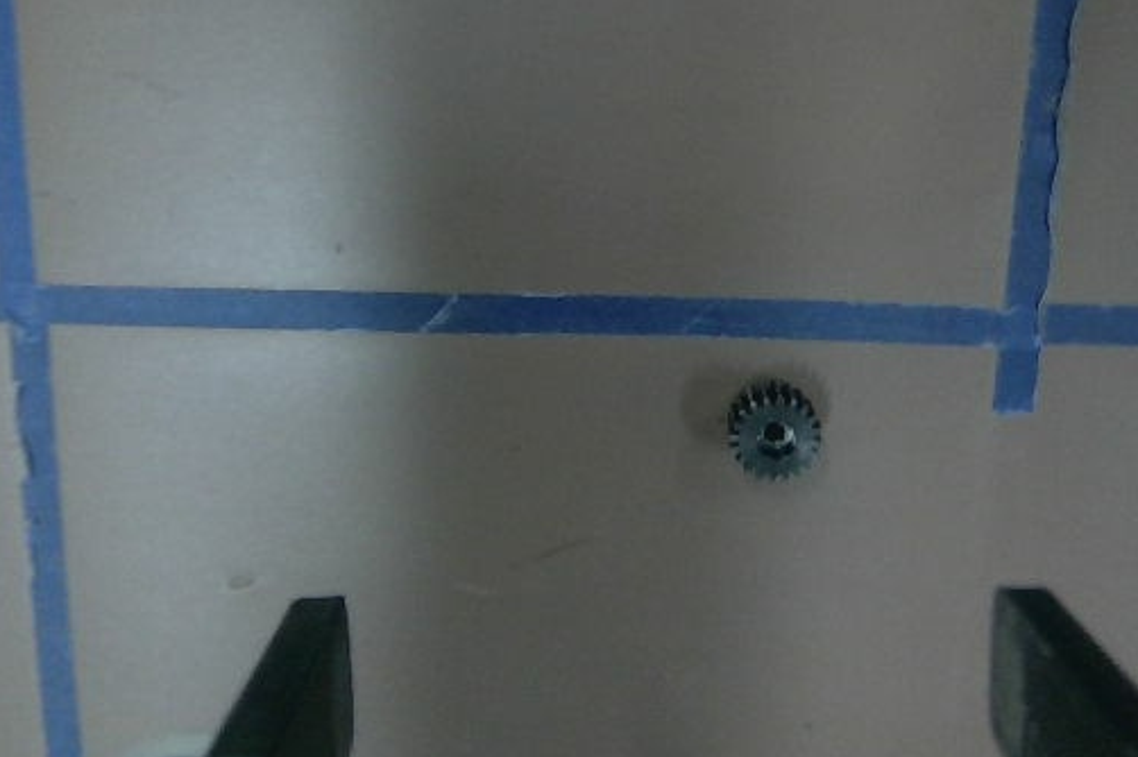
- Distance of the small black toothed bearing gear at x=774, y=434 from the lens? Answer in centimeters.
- ~25.3 cm
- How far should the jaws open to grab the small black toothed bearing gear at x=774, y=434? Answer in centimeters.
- ~2.2 cm
